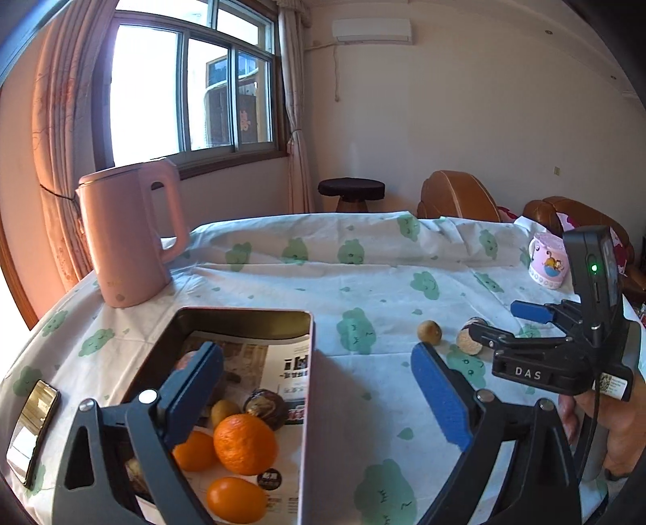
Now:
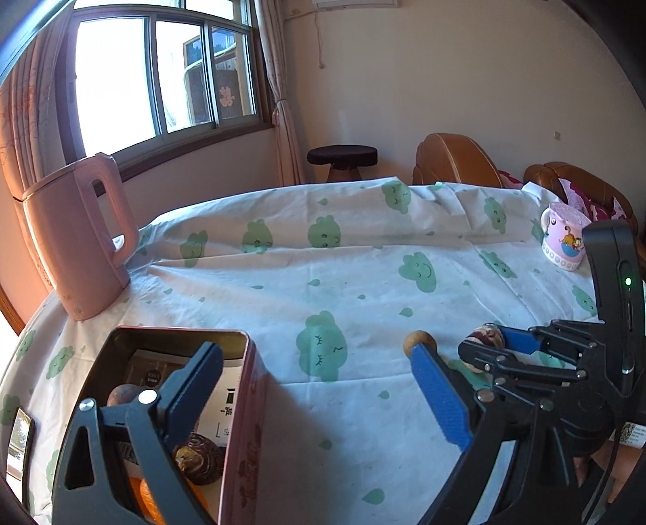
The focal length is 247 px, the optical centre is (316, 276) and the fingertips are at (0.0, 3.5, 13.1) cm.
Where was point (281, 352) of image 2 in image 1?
[325, 335]
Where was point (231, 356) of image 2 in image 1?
[287, 336]
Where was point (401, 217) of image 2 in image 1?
[412, 244]
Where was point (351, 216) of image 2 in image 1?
[372, 241]
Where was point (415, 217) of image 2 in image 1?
[423, 244]
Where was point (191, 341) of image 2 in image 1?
[257, 321]
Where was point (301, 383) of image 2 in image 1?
[344, 356]
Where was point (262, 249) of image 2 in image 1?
[301, 262]
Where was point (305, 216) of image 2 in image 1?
[336, 238]
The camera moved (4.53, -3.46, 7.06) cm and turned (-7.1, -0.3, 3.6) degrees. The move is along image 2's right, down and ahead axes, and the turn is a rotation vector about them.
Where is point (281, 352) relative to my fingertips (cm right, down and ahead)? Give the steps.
Match in image 1: (325, 335)
Lens distortion: small
With the camera's turn undone = (325, 335) rotated by (7.1, 0.3, -3.6) degrees = (329, 303)
Shift in y = 303 − 352 = -49 px
Pixels from centre = 303 − 276 = 27 px
Depth = (focal length × move down − pixels from centre × move ahead) / shift = (247 × (-3.46) − 27 × 7.06) / (-49) = (-854.62 − 190.62) / (-49) = -1045.24 / (-49) = 21.3 cm
Right of the camera ≈ -3.1 cm
Down from the camera ≈ 6.8 cm
From the fingertips = (right, down, depth) − fingertips = (-3.1, 6.8, 21.3) − (0.0, 3.5, 13.1) = (-3.1, 3.3, 8.2) cm
Between the fingers? no
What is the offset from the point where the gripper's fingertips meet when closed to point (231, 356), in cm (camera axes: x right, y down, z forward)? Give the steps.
Match in image 1: (287, 336)
Lens distortion: too large to triangulate
Depth ≈ 19.2 cm
Right of the camera ≈ -7.1 cm
Down from the camera ≈ 6.8 cm
From the fingertips = (right, down, depth) − fingertips = (-7.1, 6.8, 19.2) − (0.0, 3.5, 13.1) = (-7.1, 3.3, 6.1) cm
Between the fingers? no
